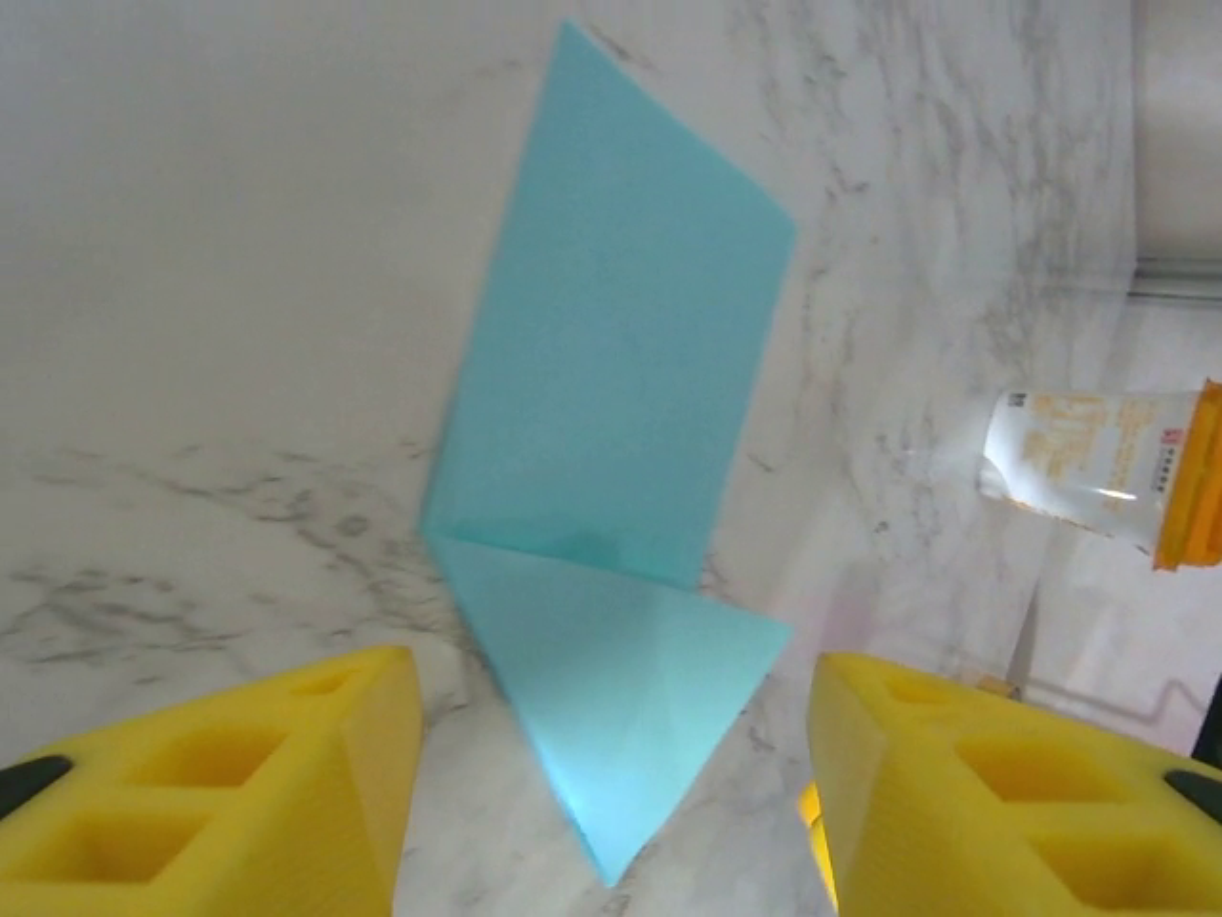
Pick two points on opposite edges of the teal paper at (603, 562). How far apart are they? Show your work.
True size ≈ 20.3 cm
Opposite edges: (598, 868), (613, 65)
Size in the image = √((613 − 598)² + (868 − 65)²) = 803 px
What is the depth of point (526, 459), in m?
0.157
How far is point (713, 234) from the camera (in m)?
0.189
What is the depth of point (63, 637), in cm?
9.9
